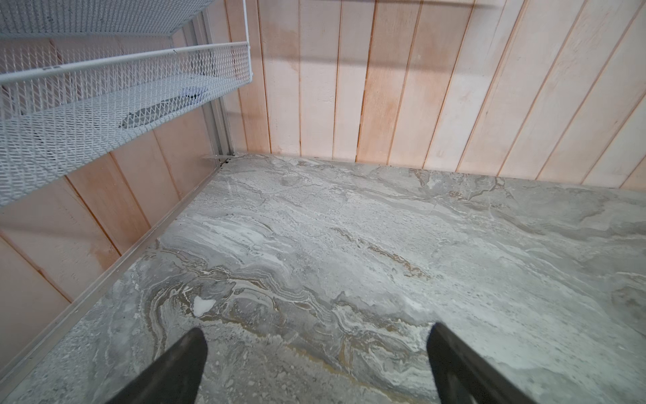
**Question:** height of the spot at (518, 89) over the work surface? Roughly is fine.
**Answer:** 5 inches

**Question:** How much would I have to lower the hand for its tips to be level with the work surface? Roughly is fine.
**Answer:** 4 inches

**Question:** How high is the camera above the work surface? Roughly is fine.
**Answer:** 8 inches

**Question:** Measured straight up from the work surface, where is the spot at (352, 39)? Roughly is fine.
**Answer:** 7 inches

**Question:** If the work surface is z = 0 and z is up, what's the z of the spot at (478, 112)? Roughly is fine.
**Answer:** 3 inches

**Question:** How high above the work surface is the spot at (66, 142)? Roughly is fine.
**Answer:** 6 inches

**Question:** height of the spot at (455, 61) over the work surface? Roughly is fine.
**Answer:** 6 inches

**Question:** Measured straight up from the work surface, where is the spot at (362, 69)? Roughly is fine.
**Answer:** 5 inches

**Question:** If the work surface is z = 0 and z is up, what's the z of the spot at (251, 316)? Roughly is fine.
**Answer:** 0 inches

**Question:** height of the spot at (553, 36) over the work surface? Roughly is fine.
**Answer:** 7 inches

